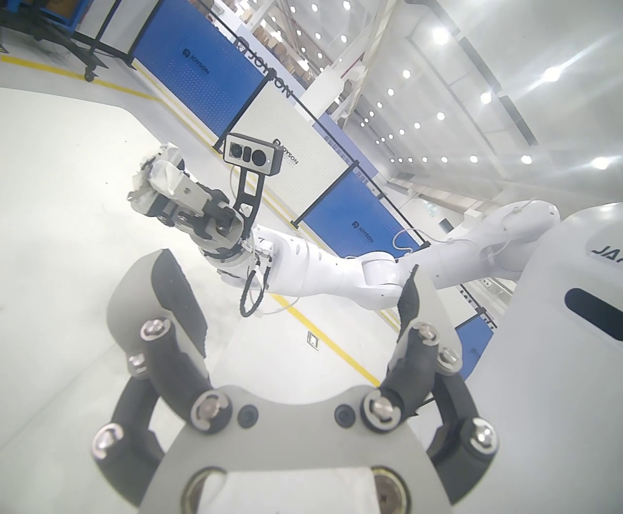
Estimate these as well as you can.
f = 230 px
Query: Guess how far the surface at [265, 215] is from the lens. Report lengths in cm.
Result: Roughly 277.8 cm.
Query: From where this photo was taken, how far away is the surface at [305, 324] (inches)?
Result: I'd estimate 73.9 in.
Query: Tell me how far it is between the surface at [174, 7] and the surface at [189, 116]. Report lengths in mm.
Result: They're about 1193 mm apart.
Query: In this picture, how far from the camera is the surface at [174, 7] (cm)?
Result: Looks like 243.9 cm.
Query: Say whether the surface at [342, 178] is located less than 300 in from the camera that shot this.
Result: yes
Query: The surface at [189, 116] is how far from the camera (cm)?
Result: Its depth is about 295.2 cm.
